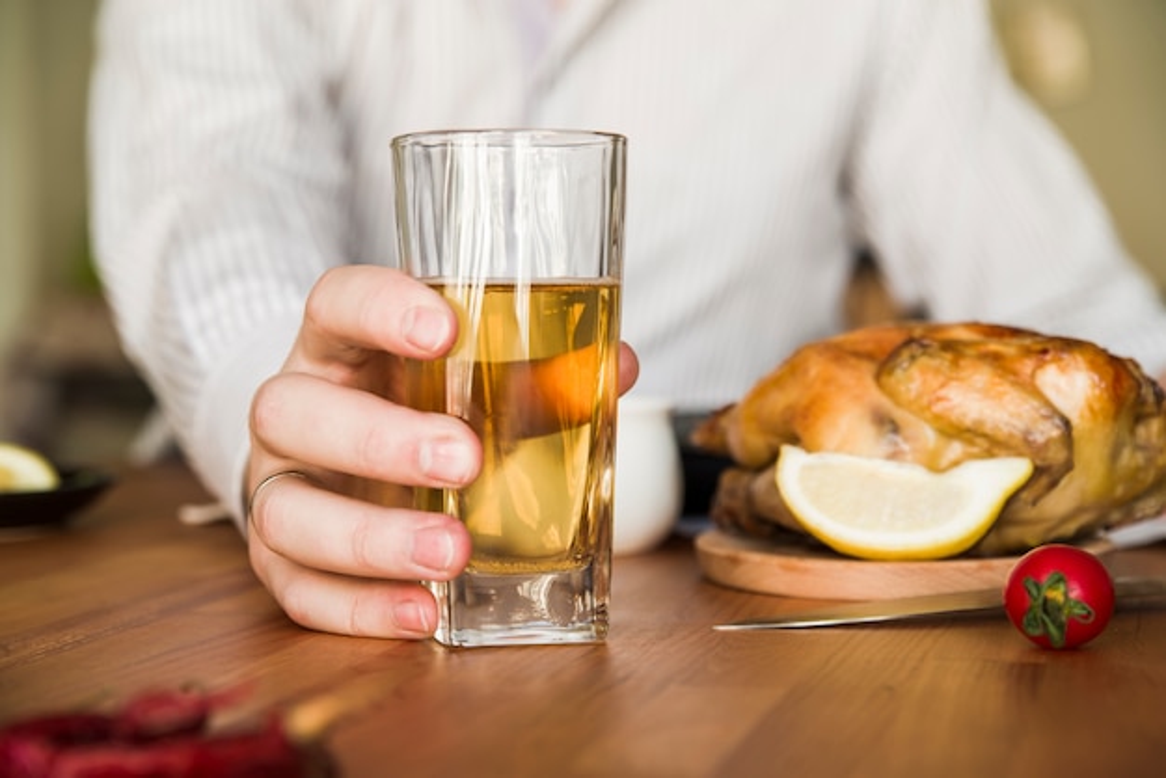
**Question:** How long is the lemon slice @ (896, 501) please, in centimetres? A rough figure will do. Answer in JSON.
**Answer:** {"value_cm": 7}

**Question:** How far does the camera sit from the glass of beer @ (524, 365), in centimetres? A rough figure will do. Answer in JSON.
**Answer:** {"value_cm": 61}

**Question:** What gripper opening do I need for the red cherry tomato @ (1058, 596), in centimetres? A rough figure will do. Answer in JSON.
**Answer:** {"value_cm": 3}

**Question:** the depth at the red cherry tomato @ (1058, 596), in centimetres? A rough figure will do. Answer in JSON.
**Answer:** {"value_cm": 62}

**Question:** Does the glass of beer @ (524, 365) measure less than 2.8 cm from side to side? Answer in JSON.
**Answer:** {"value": false}

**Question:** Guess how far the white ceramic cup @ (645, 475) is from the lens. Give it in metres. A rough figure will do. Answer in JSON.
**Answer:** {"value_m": 0.80}

